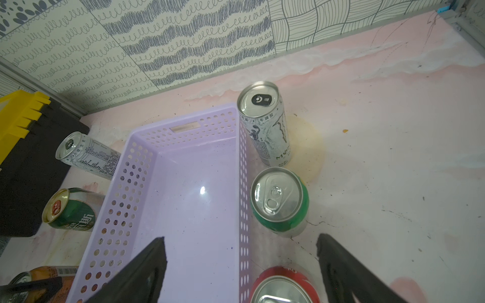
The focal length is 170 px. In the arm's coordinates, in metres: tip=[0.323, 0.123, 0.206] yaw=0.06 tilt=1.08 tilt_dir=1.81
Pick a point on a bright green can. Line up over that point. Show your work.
Bright green can: at (280, 201)
Where the gripper would land: (282, 260)
Error right in the image ≈ 0.017 m
Error up in the image ≈ 0.044 m
Image right, in the arm's axes = (cos(yaw), sin(yaw)) = (cos(0.06), sin(0.06)) = (0.998, 0.060)
Image up, in the arm's axes = (-sin(yaw), cos(yaw)) = (-0.060, 0.998)
Move = error right × image right + error up × image up = 0.017 × (0.998, 0.060) + 0.044 × (-0.060, 0.998) = (0.014, 0.045) m
New position = tip + move = (0.323, 0.123) + (0.014, 0.045) = (0.337, 0.168) m
Length of the move = √(0.014² + 0.045²) = 0.047 m
Lined up before the move (within 0.02 m)? 0.047 ≥ 0.02, so no
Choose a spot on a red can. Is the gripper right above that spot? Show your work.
Red can: at (282, 284)
Where the gripper would land: (282, 260)
Error right in the image ≈ 0.010 m
Error up in the image ≈ -0.021 m
Image right, in the arm's axes = (cos(yaw), sin(yaw)) = (cos(0.06), sin(0.06)) = (0.998, 0.060)
Image up, in the arm's axes = (-sin(yaw), cos(yaw)) = (-0.060, 0.998)
Move = error right × image right + error up × image up = 0.010 × (0.998, 0.060) + (-0.021) × (-0.060, 0.998) = (0.011, -0.020) m
New position = tip + move = (0.323, 0.123) + (0.011, -0.020) = (0.334, 0.103) m
Length of the move = √(0.011² + (-0.020)²) = 0.023 m
Lined up (within 0.02 m)? 0.023 ≥ 0.02, so no
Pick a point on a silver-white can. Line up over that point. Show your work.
Silver-white can: at (260, 101)
Where the gripper would land: (282, 260)
Error right in the image ≈ 0.009 m, ignoring height (the point only appears left of the landing spot because of the viewpoint)
Error up in the image ≈ 0.147 m
Image right, in the arm's axes = (cos(yaw), sin(yaw)) = (cos(0.06), sin(0.06)) = (0.998, 0.060)
Image up, in the arm's axes = (-sin(yaw), cos(yaw)) = (-0.060, 0.998)
Move = error right × image right + error up × image up = 0.009 × (0.998, 0.060) + 0.147 × (-0.060, 0.998) = (0.000, 0.147) m
New position = tip + move = (0.323, 0.123) + (0.000, 0.147) = (0.323, 0.270) m
Length of the move = √(0.000² + 0.147²) = 0.147 m
Lined up before the move (within 0.02 m)? 0.147 ≥ 0.02, so no
